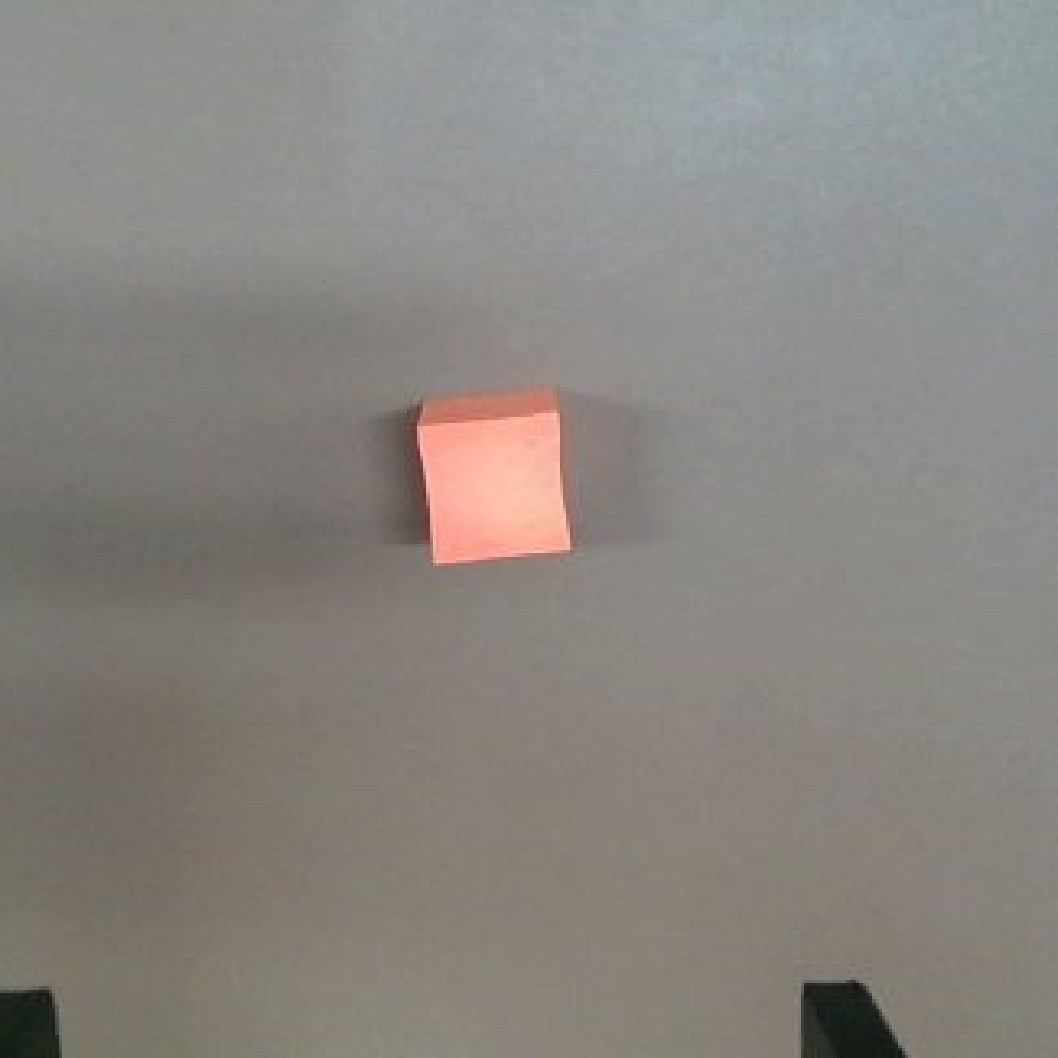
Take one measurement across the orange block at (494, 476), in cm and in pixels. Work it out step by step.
True size ≈ 5.7 cm
Edges: (429, 483), (561, 469)
Size in pixels = √((561 − 429)² + (483 − 469)²) = 133 px
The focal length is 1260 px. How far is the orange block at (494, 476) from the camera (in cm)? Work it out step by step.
Depth = focal length × true size / size in pixels = 1260 × 5.7 / 133 = 54.0 cm
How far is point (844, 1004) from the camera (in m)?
0.142
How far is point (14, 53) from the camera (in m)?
0.552
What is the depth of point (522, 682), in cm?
63.6
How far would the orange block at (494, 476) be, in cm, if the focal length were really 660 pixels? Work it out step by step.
Depth = focal length × true size / size in pixels = 660 × 5.7 / 133 = 28.3 cm
